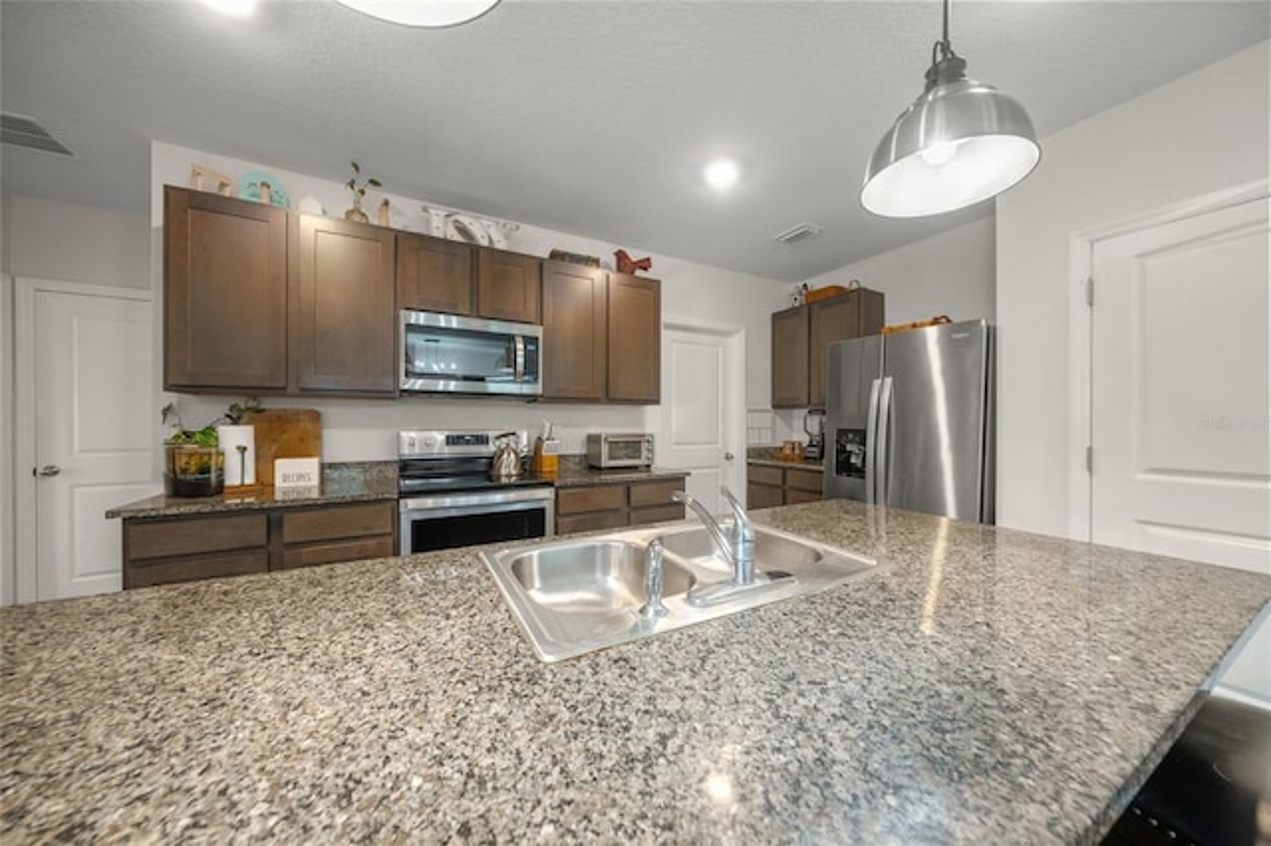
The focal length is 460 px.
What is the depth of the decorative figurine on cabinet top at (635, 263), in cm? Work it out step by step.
Opposite edges: (613, 256), (652, 266)
True size ≈ 28.3 cm
Size in the image = √((652 - 613)² + (266 - 256)²) = 40 px
Depth = focal length × true size / size in the image = 460 × 28.3 / 40 = 325.4 cm
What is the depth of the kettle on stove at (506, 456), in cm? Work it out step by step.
Opposite edges: (507, 432), (506, 481)
True size ≈ 29.6 cm
Size in the image = √((507 - 506)² + (481 - 432)²) = 49 px
Depth = focal length × true size / size in the image = 460 × 29.6 / 49 = 277.9 cm
